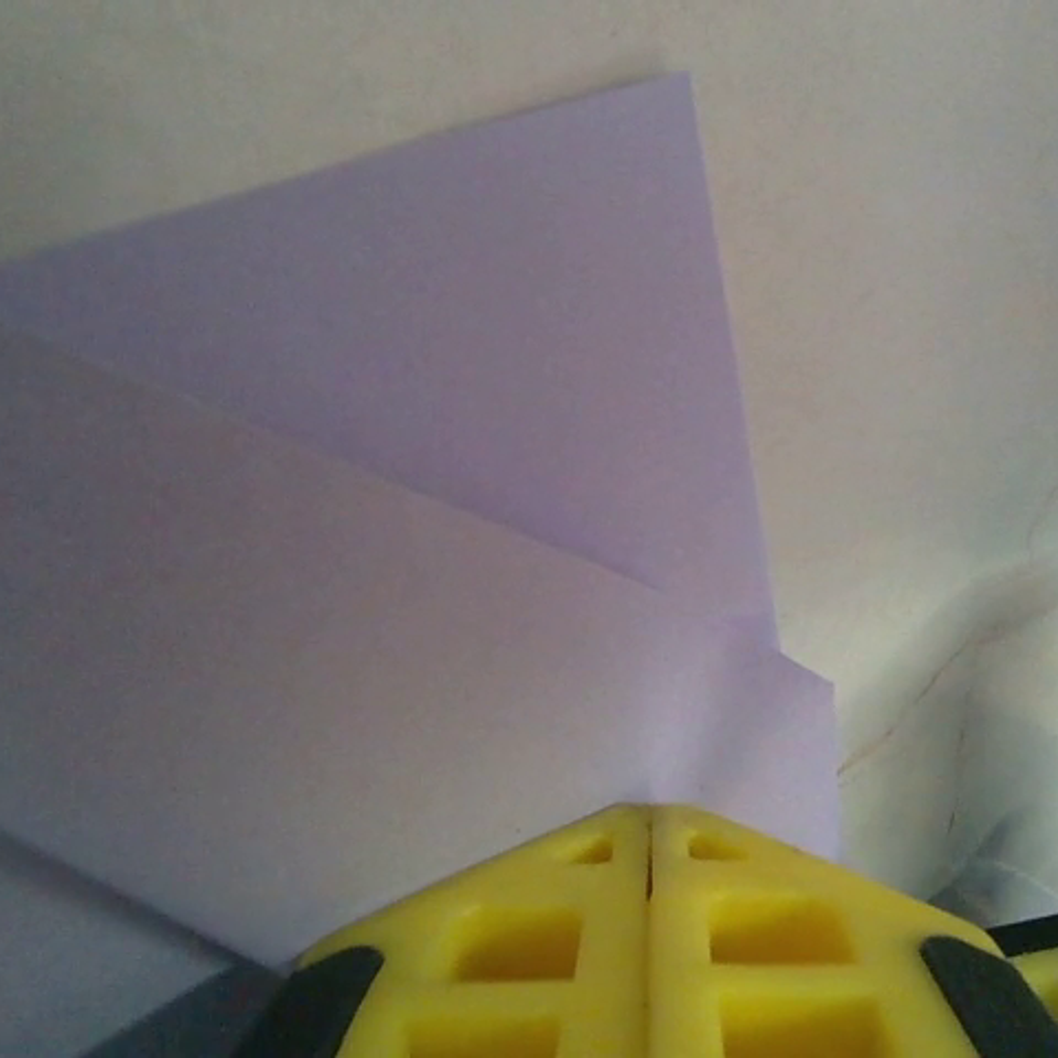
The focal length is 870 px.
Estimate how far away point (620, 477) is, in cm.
8.0
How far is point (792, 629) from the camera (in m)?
0.10
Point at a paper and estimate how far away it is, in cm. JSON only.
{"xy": [270, 688], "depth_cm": 6.3}
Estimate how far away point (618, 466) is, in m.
0.08
